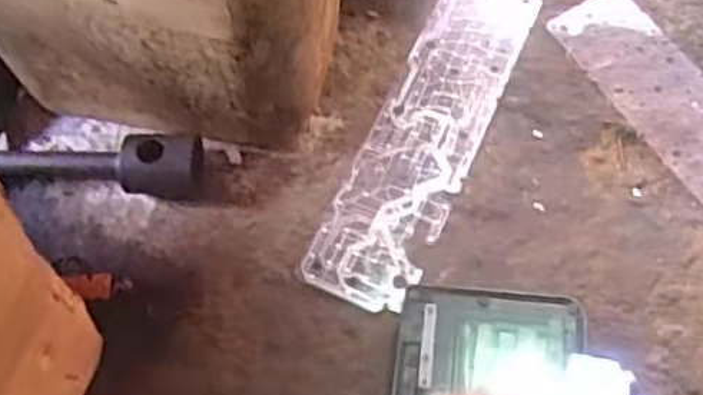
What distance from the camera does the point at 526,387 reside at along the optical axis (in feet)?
2.475

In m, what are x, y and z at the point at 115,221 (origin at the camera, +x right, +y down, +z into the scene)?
(-0.229, 0.020, 0.878)

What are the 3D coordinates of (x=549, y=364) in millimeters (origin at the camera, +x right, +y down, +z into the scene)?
(174, 144, 759)

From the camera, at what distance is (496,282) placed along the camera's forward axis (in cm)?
83.1

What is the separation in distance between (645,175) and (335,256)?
0.334 m

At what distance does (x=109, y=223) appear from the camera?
878 mm

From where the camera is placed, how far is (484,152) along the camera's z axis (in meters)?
0.890

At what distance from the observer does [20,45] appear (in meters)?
0.781

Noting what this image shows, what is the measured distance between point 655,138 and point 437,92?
0.240m

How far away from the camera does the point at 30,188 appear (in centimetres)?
89.1

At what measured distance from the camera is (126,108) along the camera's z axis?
84.8 cm

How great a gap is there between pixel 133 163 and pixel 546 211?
407 mm

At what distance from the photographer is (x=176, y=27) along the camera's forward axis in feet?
2.265

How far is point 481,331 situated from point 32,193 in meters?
0.462

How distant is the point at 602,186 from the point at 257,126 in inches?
14.15

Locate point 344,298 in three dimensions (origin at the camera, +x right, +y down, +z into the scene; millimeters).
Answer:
(-4, 93, 830)

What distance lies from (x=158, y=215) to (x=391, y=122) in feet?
0.826

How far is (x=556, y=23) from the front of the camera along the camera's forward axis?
3.128ft
